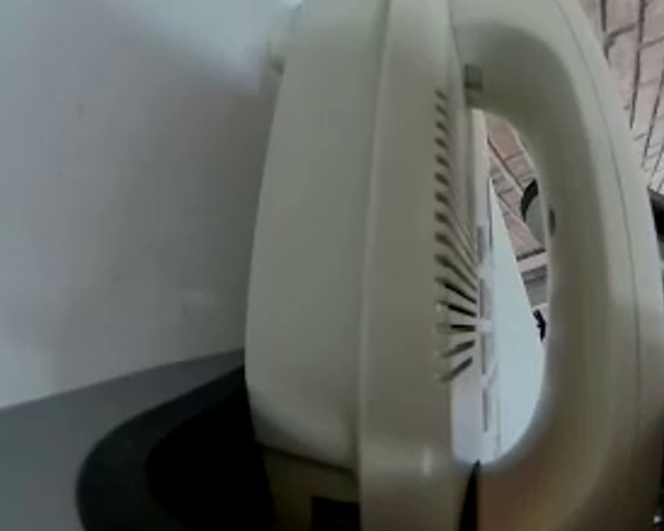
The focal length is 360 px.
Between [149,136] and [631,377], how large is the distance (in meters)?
0.169

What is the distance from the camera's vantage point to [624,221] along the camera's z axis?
53mm

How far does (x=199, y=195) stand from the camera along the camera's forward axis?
0.537 ft

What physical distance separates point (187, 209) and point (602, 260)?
5.98 inches

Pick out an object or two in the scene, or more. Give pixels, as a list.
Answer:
- handset [447,248]

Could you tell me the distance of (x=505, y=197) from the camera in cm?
84.8

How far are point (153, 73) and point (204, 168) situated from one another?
4.6cm

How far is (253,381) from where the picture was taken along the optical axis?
0.262 ft

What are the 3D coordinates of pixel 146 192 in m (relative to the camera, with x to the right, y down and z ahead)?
(-0.072, -0.025, 0.142)

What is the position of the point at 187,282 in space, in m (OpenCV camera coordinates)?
(-0.058, 0.008, 0.157)

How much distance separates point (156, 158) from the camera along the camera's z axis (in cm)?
14.5

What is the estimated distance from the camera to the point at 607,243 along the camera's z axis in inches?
2.13

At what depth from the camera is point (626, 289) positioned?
53 millimetres

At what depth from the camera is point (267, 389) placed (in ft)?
0.258

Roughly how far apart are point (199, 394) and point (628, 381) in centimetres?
8.3
